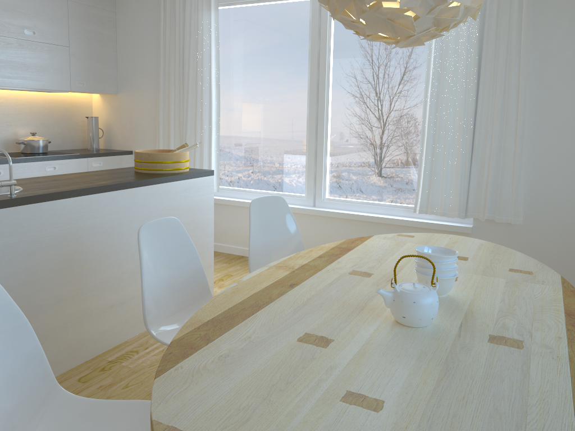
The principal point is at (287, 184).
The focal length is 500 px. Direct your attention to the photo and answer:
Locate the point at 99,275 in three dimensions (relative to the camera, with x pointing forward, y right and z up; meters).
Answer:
(2.74, -1.04, -0.50)

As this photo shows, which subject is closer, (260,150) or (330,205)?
(330,205)

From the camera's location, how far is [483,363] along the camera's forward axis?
1272 mm

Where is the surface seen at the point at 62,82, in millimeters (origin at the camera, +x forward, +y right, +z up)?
(4734, -2142, 966)

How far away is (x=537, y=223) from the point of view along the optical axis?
11.9 feet

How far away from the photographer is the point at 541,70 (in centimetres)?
350

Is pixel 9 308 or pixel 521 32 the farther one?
pixel 521 32

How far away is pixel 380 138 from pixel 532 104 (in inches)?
45.7

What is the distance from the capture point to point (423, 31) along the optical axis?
157 cm

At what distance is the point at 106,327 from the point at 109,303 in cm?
14

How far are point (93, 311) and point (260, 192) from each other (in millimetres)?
2269

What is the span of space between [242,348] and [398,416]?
18.0 inches

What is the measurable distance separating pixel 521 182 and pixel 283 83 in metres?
2.17

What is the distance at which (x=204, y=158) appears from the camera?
4779 millimetres

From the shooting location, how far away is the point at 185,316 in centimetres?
215

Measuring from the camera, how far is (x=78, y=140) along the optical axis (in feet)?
17.8

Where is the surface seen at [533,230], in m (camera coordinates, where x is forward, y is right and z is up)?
(3.63, 1.80, -0.34)

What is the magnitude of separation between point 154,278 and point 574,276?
3.01 m

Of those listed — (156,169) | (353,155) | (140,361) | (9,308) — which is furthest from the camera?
(353,155)

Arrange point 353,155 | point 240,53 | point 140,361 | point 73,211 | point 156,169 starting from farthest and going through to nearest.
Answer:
point 240,53 > point 353,155 > point 156,169 > point 140,361 > point 73,211

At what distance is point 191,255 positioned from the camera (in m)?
2.24

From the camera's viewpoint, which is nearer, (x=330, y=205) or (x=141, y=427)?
(x=141, y=427)

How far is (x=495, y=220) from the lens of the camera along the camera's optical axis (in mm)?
3647
